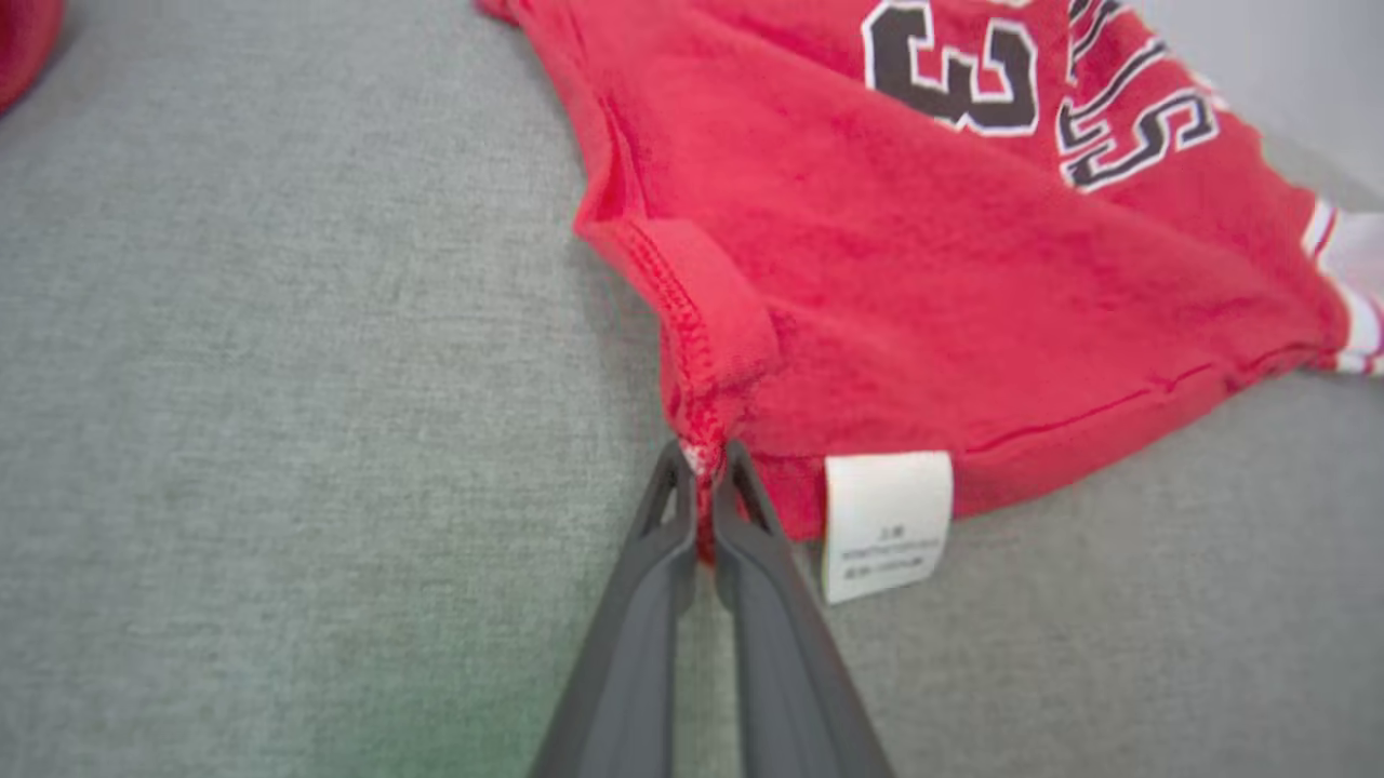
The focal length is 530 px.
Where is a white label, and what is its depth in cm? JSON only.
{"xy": [888, 525], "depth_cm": 10.4}
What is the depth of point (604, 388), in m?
0.115
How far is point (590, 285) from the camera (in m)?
0.126
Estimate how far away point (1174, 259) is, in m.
0.151
